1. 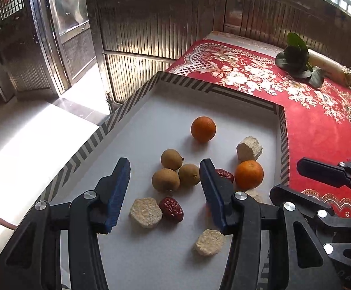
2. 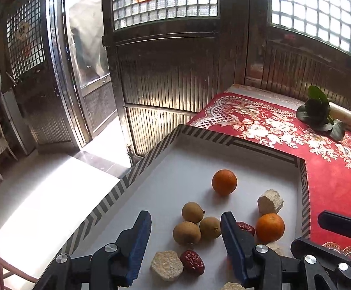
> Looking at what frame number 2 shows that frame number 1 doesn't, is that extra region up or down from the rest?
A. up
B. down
A
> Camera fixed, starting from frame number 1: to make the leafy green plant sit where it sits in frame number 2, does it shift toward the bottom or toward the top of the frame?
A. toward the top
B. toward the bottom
B
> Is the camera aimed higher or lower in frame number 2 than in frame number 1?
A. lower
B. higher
B
